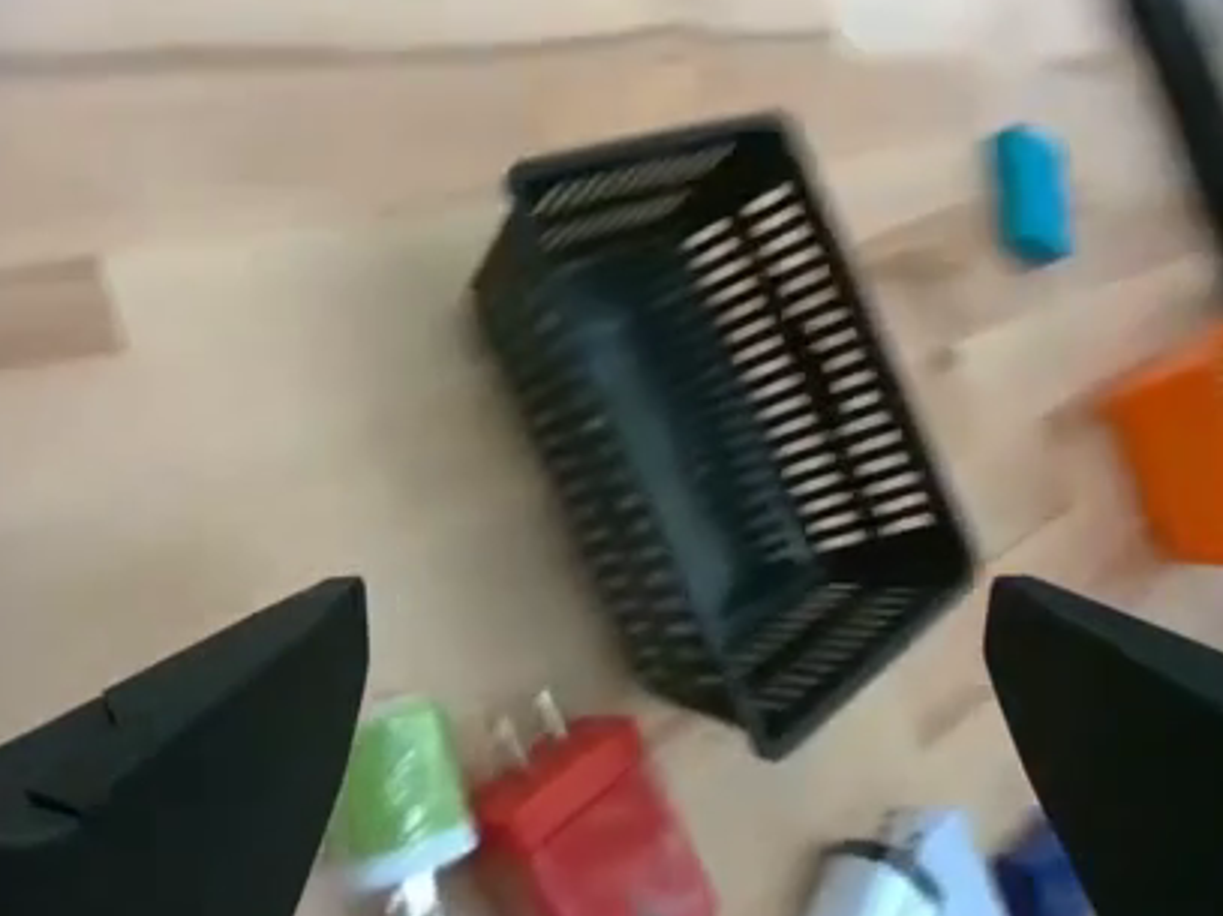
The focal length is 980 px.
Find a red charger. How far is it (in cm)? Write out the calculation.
Location: (599, 881)
Opposite edges: (490, 886), (667, 802)
Size in pixels = √((667 - 490)² + (886 - 802)²) = 196 px
Physical size ≈ 4.7 cm
Distance = focal length · physical size / size in pixels = 980 · 4.7 / 196 = 23.5 cm
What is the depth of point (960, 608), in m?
0.38
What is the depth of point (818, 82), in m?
0.40
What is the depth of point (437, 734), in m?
0.21
